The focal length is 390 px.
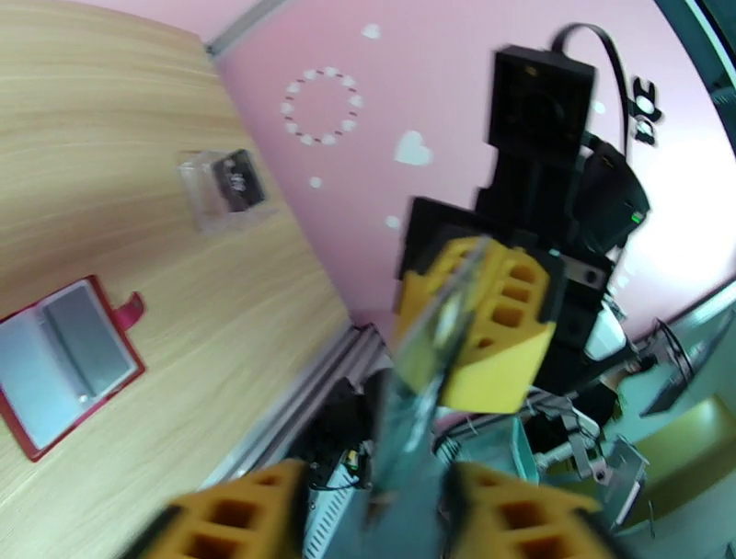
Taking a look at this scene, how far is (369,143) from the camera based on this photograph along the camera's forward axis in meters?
0.708

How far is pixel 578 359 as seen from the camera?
0.508 ft

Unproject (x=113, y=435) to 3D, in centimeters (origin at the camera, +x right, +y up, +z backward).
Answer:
(-21.3, -12.2, -24.5)

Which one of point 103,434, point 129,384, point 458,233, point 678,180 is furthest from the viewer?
point 678,180

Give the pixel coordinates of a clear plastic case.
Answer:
(225,188)

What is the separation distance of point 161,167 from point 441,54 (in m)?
0.531

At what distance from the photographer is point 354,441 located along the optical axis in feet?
1.657

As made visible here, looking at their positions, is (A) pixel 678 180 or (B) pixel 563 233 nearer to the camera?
(B) pixel 563 233

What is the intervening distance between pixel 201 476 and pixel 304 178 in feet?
1.976

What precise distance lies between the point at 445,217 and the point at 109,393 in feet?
0.946

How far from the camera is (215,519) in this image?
0.063 metres

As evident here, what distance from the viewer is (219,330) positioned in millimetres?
420

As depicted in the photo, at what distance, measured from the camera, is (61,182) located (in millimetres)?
277

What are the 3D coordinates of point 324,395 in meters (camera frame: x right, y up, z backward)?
(-0.067, -0.156, -0.543)

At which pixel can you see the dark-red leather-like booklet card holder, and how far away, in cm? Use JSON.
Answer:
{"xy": [64, 363], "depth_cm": 22.3}

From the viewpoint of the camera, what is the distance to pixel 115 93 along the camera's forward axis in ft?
1.254

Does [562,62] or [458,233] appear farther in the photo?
[458,233]

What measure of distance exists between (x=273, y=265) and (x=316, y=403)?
8.53 inches

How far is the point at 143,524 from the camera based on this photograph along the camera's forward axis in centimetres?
22.3
